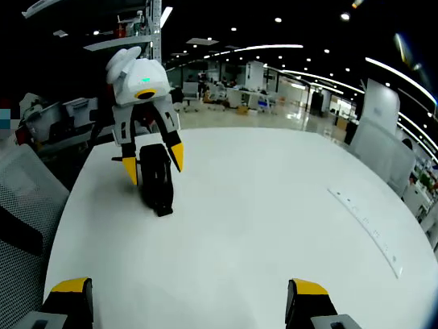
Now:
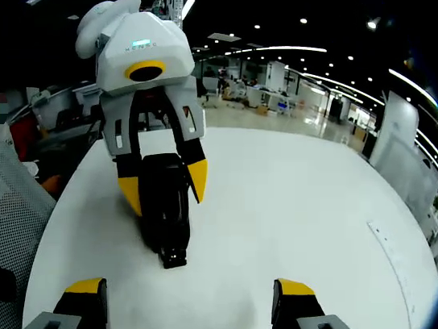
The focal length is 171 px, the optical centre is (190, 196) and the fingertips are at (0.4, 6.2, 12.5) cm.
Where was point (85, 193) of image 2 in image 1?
[94, 182]
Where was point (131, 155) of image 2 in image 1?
[131, 144]
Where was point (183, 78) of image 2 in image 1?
[165, 96]
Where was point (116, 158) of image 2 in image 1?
[121, 145]
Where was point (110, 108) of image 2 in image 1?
[119, 115]
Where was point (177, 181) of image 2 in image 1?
[163, 156]
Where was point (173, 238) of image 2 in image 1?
[163, 195]
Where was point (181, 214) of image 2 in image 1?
[166, 177]
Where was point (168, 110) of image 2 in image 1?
[156, 116]
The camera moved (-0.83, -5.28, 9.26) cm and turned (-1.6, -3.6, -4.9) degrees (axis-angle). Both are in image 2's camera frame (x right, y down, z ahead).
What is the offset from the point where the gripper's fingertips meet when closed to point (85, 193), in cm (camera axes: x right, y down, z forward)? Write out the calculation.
Match in image 1: (94, 182)
Lens distortion: noticeable, but triangulation still works here
Corrected for the turn = (94, 182) rotated by (1.6, 3.6, 4.9) degrees = (109, 170)
Shift in x = 109 - 85 = 24 px
Pixels from centre = 109 - 190 = -81 px
Depth = (focal length · move right - pixels from centre · move ahead) / shift = (171 · (-0.83) - (-81) · 9.26) / 24 = (-141.93 - (-750.06)) / 24 = 608.13 / 24 = 25.3 cm
Right of the camera ≈ -18.0 cm
Down from the camera ≈ -0.5 cm
From the fingertips = (right, down, depth) - fingertips = (-18.0, -0.5, 25.3) - (0.4, 6.2, 12.5) = (-18.4, -6.7, 12.8) cm
Is that point where the fingertips would close? no
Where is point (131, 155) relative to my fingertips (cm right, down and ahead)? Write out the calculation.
Match in image 1: (131, 144)
Lens distortion: too large to triangulate
Depth ≈ 15.9 cm
Right of the camera ≈ -5.9 cm
Down from the camera ≈ -4.1 cm
From the fingertips = (right, down, depth) - fingertips = (-5.9, -4.1, 15.9) - (0.4, 6.2, 12.5) = (-6.3, -10.3, 3.4) cm
Is that point where the fingertips would close? no
